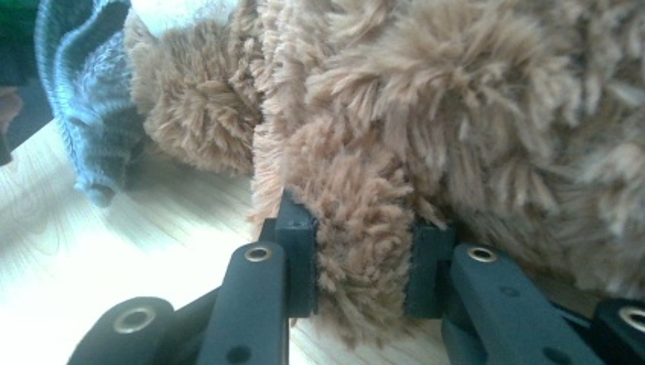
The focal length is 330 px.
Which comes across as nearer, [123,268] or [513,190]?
[513,190]

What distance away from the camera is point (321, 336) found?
120mm

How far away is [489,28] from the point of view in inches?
2.44

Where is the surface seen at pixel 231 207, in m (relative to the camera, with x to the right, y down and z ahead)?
(-0.049, 0.014, 0.182)

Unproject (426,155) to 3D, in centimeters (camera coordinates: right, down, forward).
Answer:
(2.4, -0.6, 7.4)

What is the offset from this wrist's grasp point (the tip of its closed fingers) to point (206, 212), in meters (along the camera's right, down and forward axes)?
(-0.075, 0.011, 0.075)

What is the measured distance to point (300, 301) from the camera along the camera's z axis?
0.082 metres

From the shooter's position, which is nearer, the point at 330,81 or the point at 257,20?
the point at 330,81

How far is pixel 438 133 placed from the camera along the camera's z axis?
2.82 inches

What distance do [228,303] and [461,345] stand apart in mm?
47

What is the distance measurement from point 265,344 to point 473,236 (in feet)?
0.182

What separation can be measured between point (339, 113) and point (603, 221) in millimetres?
58

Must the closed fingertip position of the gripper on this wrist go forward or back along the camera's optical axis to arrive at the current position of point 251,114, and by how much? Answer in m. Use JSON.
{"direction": "forward", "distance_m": 0.048}

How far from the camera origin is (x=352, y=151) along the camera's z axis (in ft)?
0.264

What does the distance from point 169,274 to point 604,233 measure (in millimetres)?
173

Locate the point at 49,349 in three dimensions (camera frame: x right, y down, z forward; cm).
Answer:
(-13.8, 8.5, 16.7)

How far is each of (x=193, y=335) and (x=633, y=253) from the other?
8.6cm

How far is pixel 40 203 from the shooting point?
0.274 m

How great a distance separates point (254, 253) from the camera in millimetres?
75

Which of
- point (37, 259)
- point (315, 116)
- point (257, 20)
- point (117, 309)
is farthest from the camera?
point (37, 259)

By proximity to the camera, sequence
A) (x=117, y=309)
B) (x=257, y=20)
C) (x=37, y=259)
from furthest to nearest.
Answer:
(x=37, y=259) → (x=257, y=20) → (x=117, y=309)

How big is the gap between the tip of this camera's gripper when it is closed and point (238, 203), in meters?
0.089

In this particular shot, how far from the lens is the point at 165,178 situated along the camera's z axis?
0.224m

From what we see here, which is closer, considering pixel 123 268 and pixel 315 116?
pixel 315 116

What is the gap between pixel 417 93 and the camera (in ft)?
0.227

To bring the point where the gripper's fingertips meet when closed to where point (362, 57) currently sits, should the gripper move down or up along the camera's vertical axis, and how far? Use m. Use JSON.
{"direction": "up", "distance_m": 0.035}
